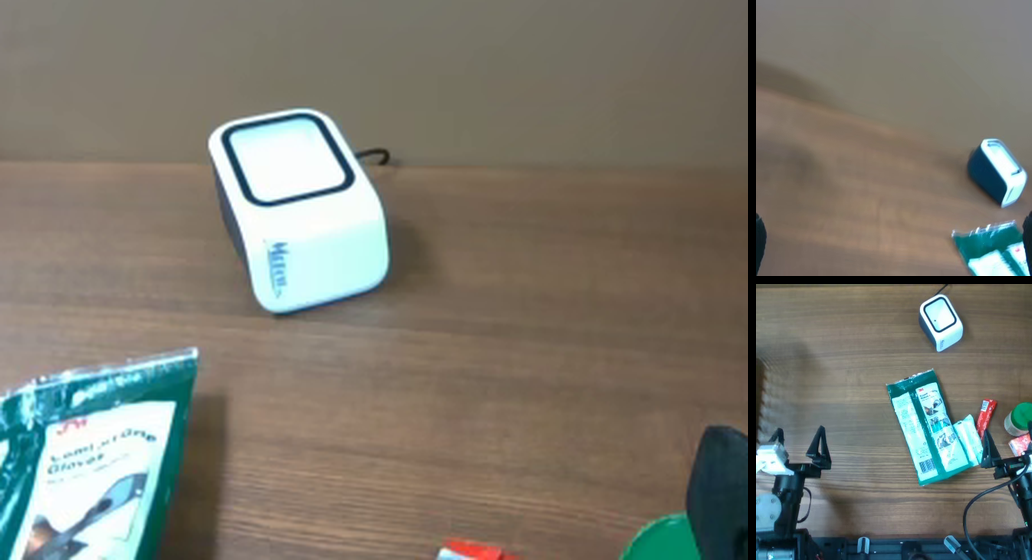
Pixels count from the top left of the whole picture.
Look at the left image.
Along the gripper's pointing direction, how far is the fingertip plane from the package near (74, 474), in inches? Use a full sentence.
Depth-wise, along the approach, the package near (74, 474) lies in front of the fingers by 6.4 inches.
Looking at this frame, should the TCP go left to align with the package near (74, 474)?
Yes
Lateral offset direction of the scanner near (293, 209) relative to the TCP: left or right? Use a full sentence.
Aligning the TCP with the scanner near (293, 209) requires a shift to the left.
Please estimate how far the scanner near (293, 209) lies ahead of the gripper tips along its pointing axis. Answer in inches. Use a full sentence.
The scanner near (293, 209) lies ahead of the gripper tips, along the gripper axis, by 12.9 inches.
